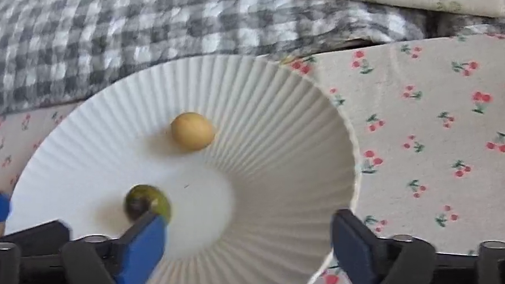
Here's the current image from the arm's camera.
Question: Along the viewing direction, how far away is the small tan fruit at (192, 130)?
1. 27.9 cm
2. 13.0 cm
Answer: 1

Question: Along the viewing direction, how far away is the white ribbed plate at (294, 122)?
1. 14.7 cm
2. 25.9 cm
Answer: 2

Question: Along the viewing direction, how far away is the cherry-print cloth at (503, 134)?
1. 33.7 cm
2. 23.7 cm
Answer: 2

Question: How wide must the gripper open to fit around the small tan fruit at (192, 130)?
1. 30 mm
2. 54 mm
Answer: 1

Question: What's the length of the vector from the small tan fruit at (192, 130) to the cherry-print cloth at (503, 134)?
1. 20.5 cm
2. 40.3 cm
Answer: 1

